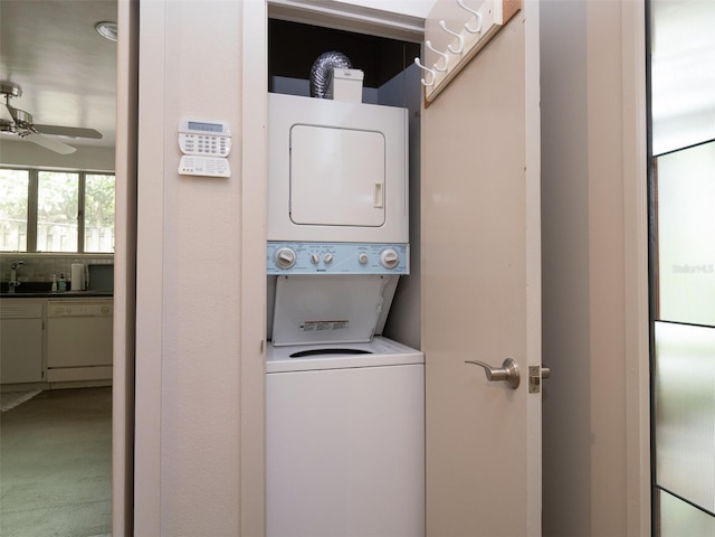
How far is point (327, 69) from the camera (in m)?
2.039
